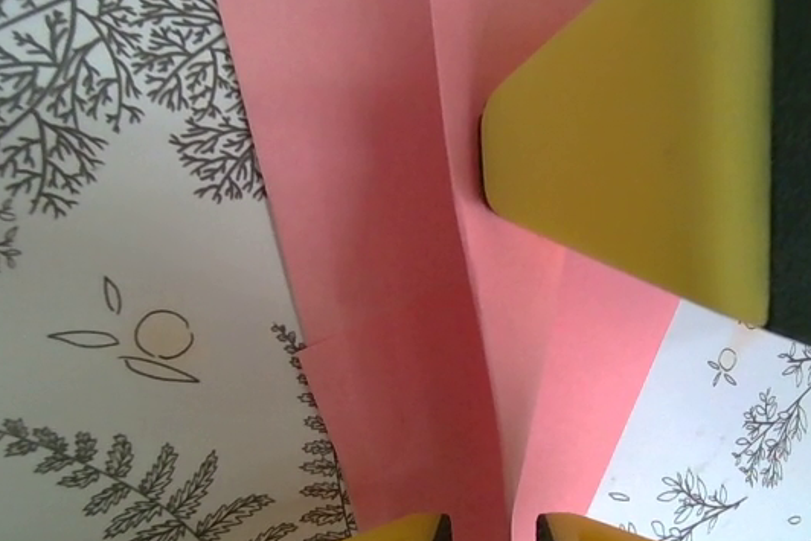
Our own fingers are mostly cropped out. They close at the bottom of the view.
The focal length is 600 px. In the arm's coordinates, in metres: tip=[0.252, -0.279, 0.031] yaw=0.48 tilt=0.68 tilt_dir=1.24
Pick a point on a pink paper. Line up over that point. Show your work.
Pink paper: at (476, 358)
Spot straight below the gripper: (452, 512)
Error right in the image ≈ 0.004 m
Error up in the image ≈ 0.027 m
Image right, in the arm's axes = (cos(yaw), sin(yaw)) = (cos(0.48), sin(0.48)) = (0.887, 0.462)
Image up, in the arm's axes = (-sin(yaw), cos(yaw)) = (-0.462, 0.887)
Move = error right · image right + error up · image up = 0.004 · (0.887, 0.462) + 0.027 · (-0.462, 0.887) = (-0.009, 0.026) m
New position = tip + move = (0.252, -0.279) + (-0.009, 0.026) = (0.243, -0.253) m
Length of the move = √((-0.009)² + 0.026²) = 0.028 m
Lined up before moving (within 0.02 m)? 0.028 ≥ 0.02, so no
